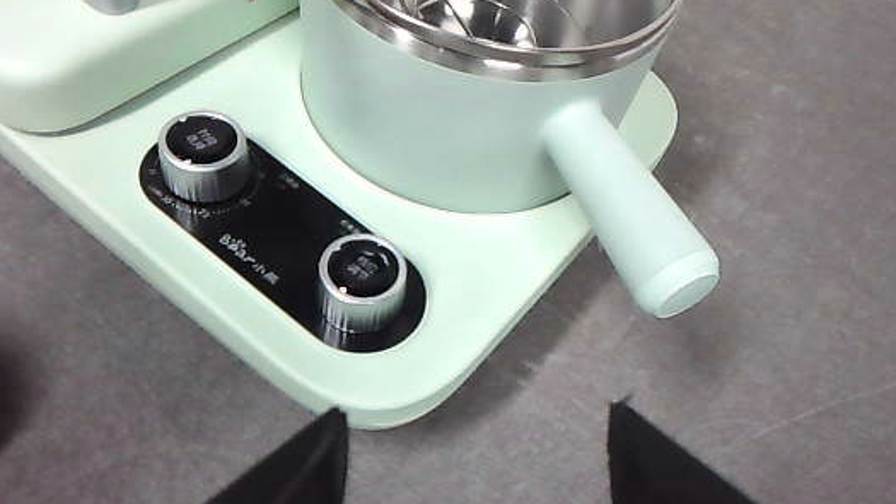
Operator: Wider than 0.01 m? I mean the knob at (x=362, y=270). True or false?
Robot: true
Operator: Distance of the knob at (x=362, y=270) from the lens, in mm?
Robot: approximately 287 mm
